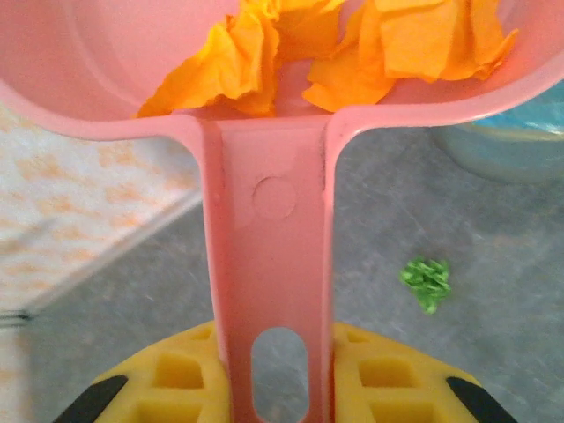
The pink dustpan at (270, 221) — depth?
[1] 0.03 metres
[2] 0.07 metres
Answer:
[2]
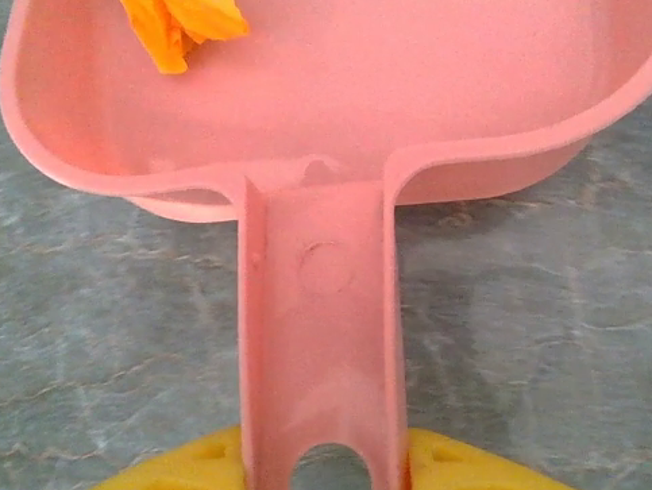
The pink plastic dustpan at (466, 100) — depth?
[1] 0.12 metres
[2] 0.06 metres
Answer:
[1]
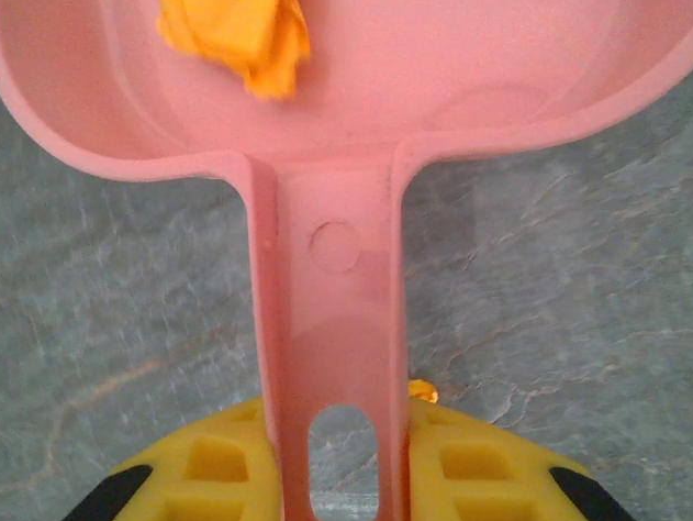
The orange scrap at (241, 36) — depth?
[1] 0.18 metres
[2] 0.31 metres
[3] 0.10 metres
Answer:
[3]
